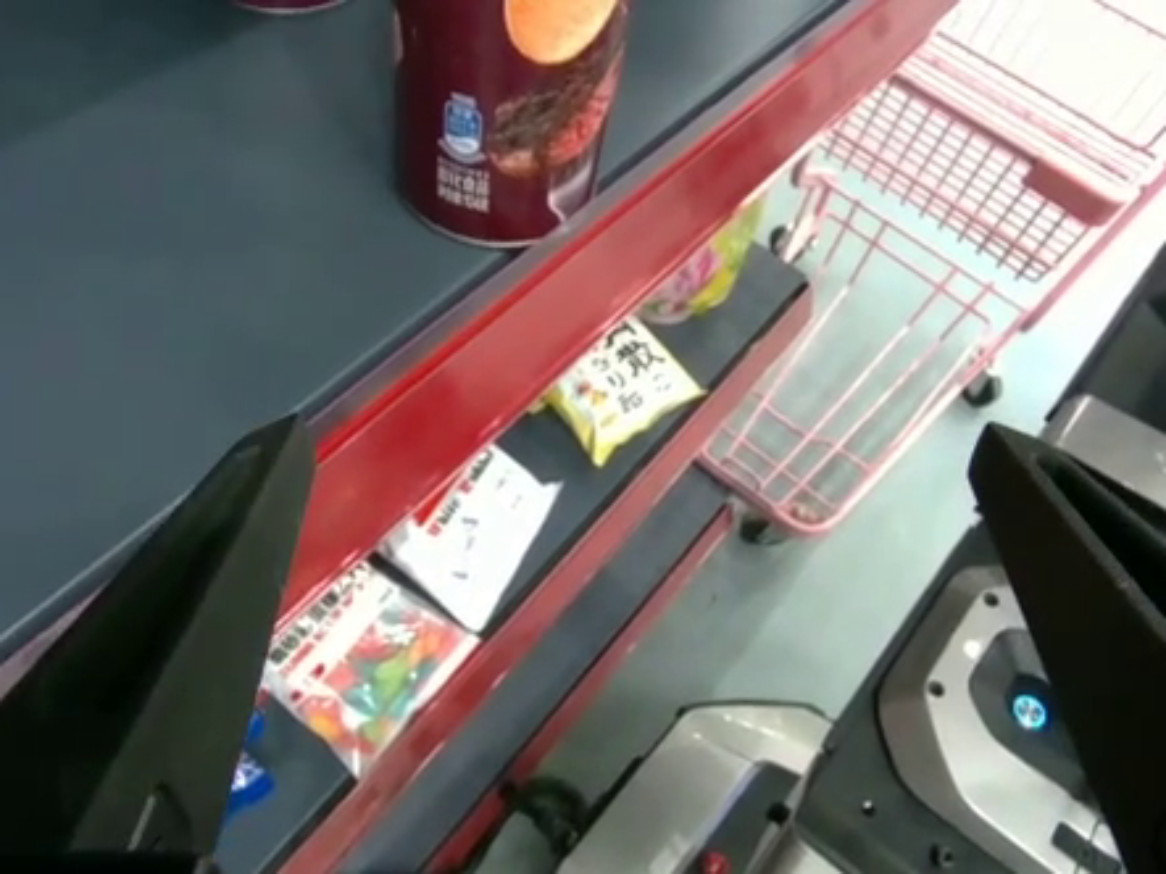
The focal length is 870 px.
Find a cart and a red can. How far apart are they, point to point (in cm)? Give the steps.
Cart: pixel (996, 159), depth ≈ 74.1 cm
Red can: pixel (511, 64), depth ≈ 22.4 cm
Offset in the image plane ≈ 41.0 cm
Depth offset = 74.1 - 22.4 = 51.7 cm
Distance = sqrt(offset in the image plane^2 + depth offset^2) = sqrt(41.0^2 + 51.7^2) = 66.0 cm
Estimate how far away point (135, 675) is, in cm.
8.3
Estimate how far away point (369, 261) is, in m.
0.261
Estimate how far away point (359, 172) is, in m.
0.280
